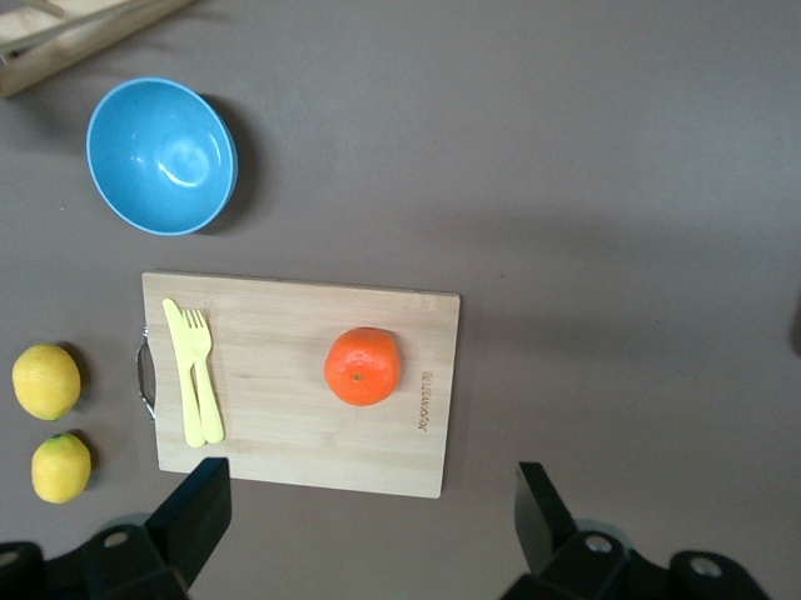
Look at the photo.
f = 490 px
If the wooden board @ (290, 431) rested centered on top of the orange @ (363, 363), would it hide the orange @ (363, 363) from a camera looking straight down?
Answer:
yes
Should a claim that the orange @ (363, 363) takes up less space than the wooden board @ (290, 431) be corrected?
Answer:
no
